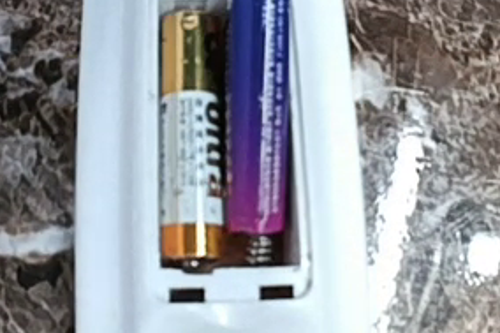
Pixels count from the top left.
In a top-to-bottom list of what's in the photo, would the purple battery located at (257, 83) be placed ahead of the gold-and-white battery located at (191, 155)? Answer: Yes.
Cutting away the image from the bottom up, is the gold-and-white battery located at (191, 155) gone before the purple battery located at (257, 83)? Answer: Yes.
